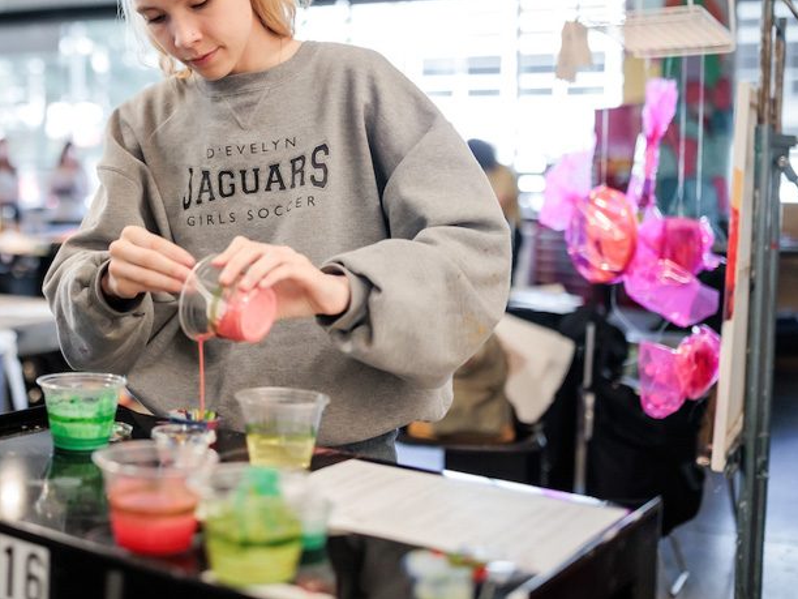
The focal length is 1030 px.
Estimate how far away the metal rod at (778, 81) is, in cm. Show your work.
Edge pixels: (780, 17), (779, 132)
Real size ≈ 27.8 cm
Size in the image = sqrt((780 - 779)^2 + (132 - 17)^2) = 115 px
Depth = focal length * real size / size in the image = 1030 * 27.8 / 115 = 249.0 cm
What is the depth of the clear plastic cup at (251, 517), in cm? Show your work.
Edge pixels: (249, 464), (249, 587)
Real size ≈ 9.0 cm
Size in the image = 587 - 464 = 123 px
Depth = focal length * real size / size in the image = 1030 * 9.0 / 123 = 75.4 cm
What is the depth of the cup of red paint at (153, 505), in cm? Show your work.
Edge pixels: (92, 459), (215, 459)
Real size ≈ 9.8 cm
Size in the image = 215 - 92 = 123 px
Depth = focal length * real size / size in the image = 1030 * 9.8 / 123 = 82.1 cm
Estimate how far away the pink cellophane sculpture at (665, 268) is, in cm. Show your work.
Edge pixels: (679, 216), (679, 327)
Real size ≈ 30.9 cm
Size in the image = 327 - 216 = 111 px
Depth = focal length * real size / size in the image = 1030 * 30.9 / 111 = 286.7 cm
